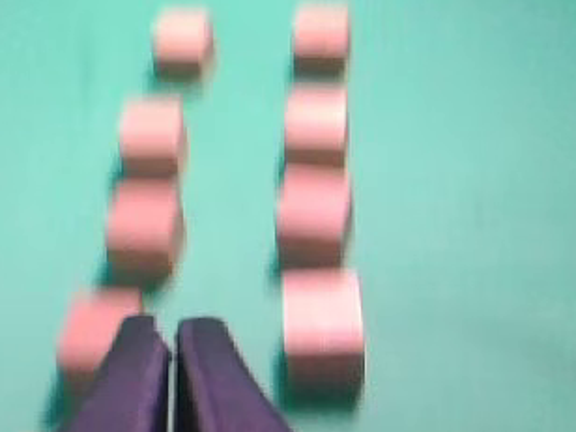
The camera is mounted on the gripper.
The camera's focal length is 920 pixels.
Point column 257, row 184 or point column 210, row 328, which one's closer?
Point column 210, row 328
Which one is closer to the lens, point column 483, row 143 or the cubes at column 315, row 214, in this image?
The cubes at column 315, row 214
I want to know how far point column 543, row 266 is from the camera. No need to be exact.
16 in
the depth at point column 23, row 360? No need to be exact.
15 in
How far from the camera would you say point column 288, row 266 is? No need to be exact.
16 in
From this vantage point, how far off is point column 260, row 163? No need to be exact.
18 in
